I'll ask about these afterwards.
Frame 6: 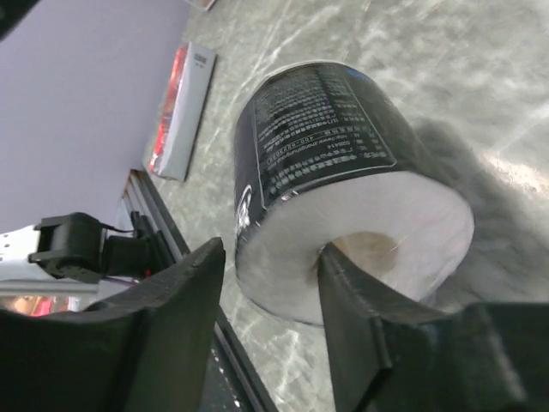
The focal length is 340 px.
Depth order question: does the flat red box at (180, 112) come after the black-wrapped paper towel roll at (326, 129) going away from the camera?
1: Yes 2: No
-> 1
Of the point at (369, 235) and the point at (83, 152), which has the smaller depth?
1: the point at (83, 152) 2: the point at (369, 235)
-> 2
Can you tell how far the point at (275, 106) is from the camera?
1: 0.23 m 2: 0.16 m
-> 2
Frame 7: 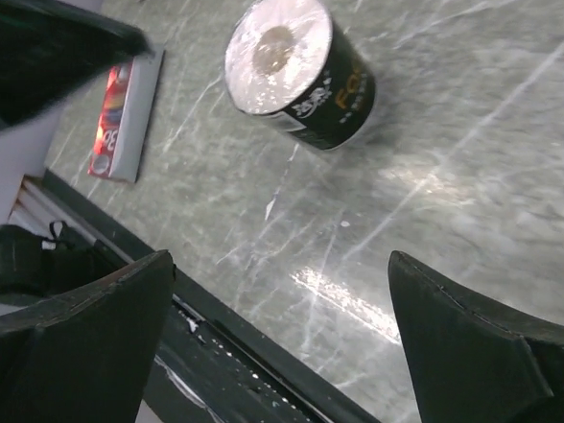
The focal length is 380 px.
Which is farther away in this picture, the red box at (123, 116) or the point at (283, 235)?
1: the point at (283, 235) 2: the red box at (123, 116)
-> 2
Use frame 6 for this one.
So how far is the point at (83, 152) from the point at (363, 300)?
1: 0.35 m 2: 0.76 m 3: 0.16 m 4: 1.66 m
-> 2
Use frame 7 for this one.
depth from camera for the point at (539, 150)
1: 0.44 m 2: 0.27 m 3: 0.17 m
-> 2
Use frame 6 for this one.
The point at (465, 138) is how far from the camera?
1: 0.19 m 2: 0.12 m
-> 1
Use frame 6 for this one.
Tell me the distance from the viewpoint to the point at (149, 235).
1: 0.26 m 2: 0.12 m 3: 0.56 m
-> 3
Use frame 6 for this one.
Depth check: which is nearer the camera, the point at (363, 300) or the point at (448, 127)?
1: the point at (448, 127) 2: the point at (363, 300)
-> 2
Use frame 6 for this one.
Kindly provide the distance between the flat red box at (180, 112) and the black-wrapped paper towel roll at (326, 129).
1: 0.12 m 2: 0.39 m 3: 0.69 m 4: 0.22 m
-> 2
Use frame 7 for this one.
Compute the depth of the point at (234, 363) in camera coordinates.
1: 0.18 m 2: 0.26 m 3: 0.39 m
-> 3
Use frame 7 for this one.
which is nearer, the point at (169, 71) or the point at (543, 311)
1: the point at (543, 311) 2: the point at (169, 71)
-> 1
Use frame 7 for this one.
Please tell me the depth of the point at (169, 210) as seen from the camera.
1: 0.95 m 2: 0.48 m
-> 2
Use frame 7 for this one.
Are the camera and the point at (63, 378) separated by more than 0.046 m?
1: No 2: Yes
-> 2
